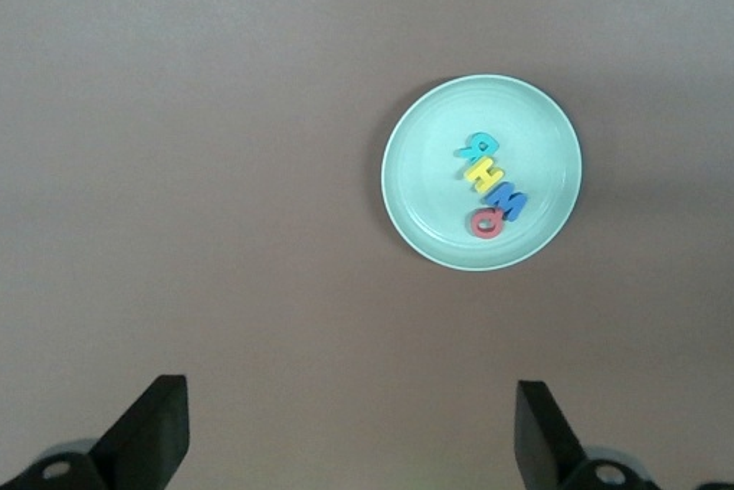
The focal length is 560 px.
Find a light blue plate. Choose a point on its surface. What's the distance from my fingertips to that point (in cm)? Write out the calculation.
Where the fingertips would meet: pixel (353, 407), depth: about 16.4 cm
Light blue plate: pixel (431, 201), depth: about 58.2 cm
Forward = object depth - fingertip depth = 58.2 - 16.4 = 41.8 cm
Right of the fingertips: about 5.4 cm
Down from the fingertips: about -5.7 cm
Straight-line distance = sqrt(forward^2 + right^2 + down^2) = sqrt(41.8^2 + 5.4^2 + (-5.7)^2) = 42.5 cm
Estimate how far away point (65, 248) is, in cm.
59.2
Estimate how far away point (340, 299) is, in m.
0.61
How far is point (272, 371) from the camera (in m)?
0.64
